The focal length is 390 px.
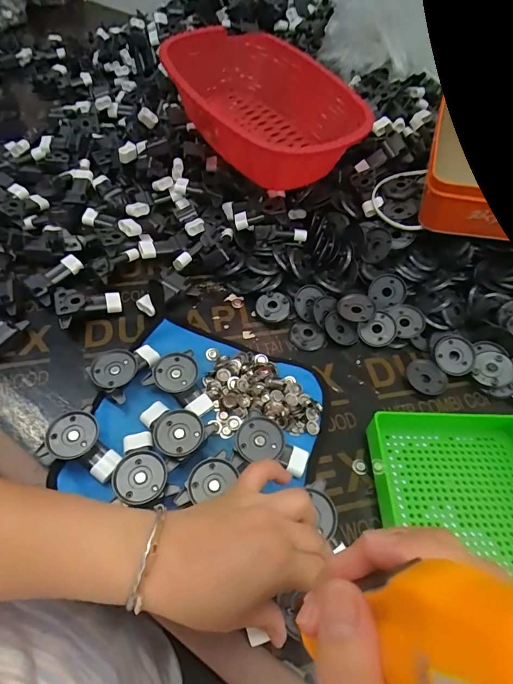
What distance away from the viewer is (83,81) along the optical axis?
72.1cm

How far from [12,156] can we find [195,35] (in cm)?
30.7

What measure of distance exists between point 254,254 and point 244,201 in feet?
0.294

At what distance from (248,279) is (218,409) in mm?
165

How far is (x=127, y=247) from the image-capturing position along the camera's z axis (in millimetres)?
482

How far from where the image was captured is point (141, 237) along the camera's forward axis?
49.2 centimetres

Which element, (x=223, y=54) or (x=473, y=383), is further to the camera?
(x=223, y=54)

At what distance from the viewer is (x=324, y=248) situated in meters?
0.474

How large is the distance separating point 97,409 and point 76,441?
0.043 meters

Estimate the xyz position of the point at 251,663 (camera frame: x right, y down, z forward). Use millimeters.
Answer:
(-4, 225, 275)

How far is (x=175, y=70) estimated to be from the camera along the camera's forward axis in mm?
545

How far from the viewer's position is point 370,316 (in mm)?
452

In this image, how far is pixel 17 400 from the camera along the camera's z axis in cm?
38.1

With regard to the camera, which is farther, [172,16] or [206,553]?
[172,16]

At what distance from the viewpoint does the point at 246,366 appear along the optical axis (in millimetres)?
409

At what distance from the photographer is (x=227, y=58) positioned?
0.561 metres

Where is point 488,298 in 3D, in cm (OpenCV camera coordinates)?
(25.6, -4.8, 43.4)

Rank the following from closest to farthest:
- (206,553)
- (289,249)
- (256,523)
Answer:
(206,553) < (256,523) < (289,249)

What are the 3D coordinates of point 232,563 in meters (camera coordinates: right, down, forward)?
(-0.014, 0.127, 0.225)

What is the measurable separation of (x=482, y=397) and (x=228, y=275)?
317mm

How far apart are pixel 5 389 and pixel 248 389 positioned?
23.9 centimetres

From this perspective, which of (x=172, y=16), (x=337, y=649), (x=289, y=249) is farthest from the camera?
(x=172, y=16)

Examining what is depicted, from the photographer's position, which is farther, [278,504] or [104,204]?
[104,204]
